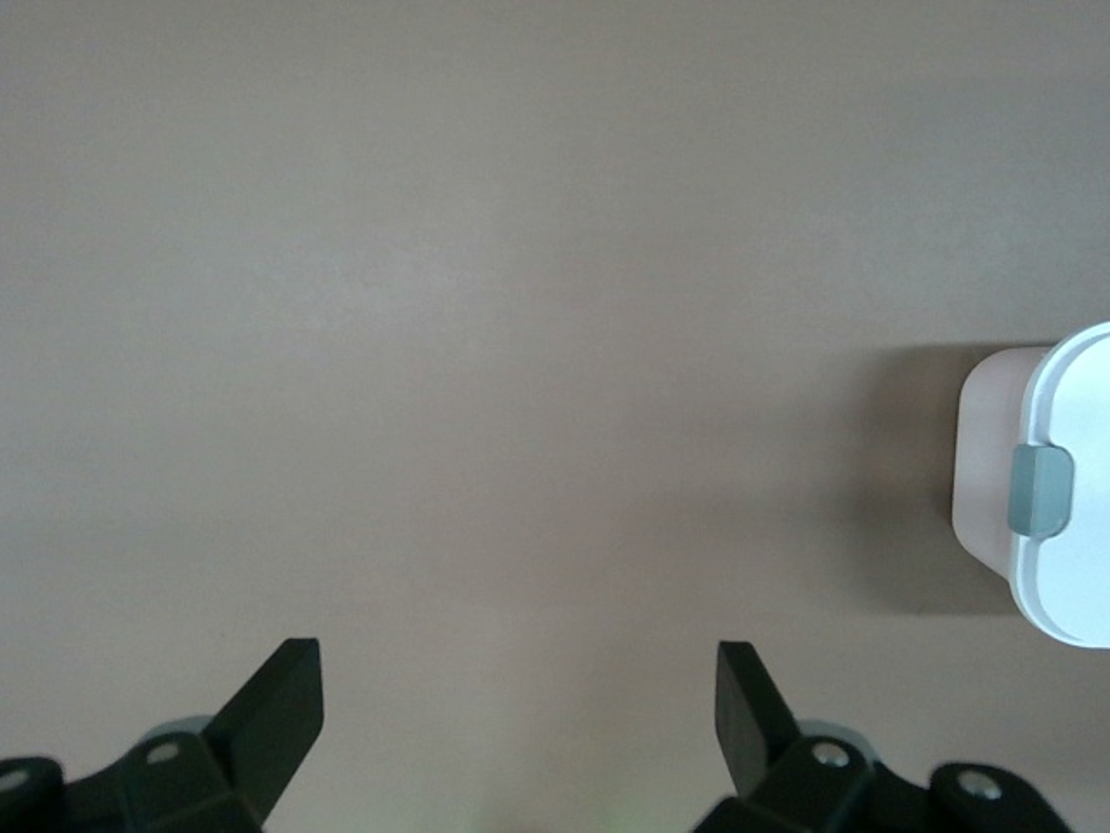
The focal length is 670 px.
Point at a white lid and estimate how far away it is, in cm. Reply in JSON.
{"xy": [1062, 554], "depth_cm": 47.5}
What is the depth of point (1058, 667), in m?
0.649
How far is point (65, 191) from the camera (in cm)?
61.6
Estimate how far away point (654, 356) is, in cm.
62.1
